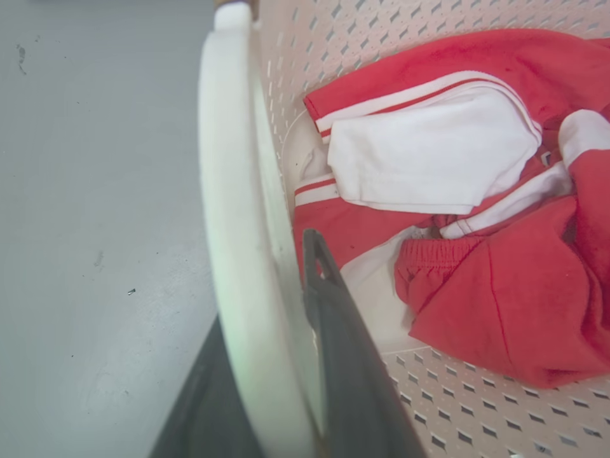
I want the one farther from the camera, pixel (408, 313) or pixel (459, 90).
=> pixel (408, 313)
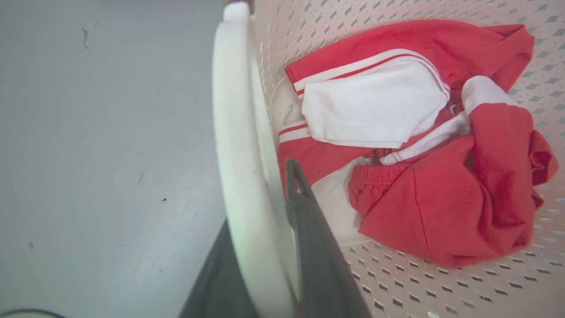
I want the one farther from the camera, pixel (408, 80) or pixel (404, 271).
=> pixel (408, 80)
